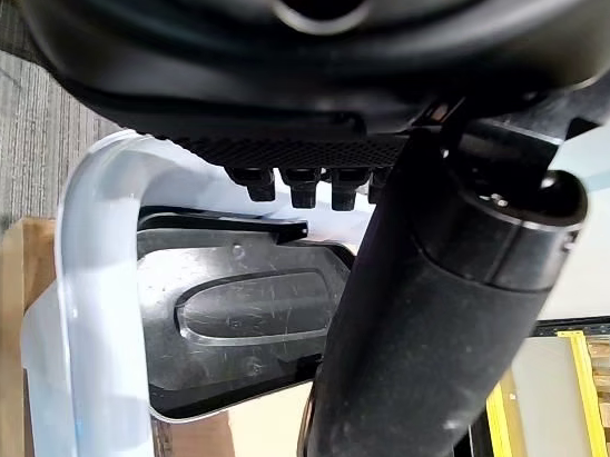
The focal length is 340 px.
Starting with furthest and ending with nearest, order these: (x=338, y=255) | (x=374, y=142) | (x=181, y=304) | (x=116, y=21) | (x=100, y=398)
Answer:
(x=338, y=255) > (x=181, y=304) > (x=100, y=398) > (x=374, y=142) > (x=116, y=21)

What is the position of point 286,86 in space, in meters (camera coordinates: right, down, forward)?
(-0.003, -0.022, 0.052)

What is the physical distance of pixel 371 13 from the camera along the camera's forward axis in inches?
1.66

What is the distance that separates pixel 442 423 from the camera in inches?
2.56

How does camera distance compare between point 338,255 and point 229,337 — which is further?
point 338,255

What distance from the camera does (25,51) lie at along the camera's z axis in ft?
1.822

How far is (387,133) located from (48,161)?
634 millimetres

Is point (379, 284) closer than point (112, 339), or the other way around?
point (379, 284)

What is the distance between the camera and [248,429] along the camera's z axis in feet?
0.851

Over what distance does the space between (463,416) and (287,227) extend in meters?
0.267

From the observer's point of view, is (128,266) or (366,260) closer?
(366,260)

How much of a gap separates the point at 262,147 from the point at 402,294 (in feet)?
0.148

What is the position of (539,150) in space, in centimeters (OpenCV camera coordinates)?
(3.8, -1.3, 5.2)

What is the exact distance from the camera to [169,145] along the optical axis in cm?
18.4

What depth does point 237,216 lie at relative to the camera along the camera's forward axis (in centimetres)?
29.7

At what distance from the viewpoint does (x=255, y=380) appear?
272 millimetres

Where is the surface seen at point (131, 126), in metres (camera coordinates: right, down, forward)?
(-0.032, -0.019, 0.065)

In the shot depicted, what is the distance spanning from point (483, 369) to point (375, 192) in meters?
0.087

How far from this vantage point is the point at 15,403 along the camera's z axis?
1.251ft

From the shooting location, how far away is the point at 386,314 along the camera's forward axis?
0.059 meters

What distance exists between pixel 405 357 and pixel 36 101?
2.260 feet

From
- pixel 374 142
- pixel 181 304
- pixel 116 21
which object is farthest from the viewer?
pixel 181 304

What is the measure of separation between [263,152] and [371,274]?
3.9 centimetres
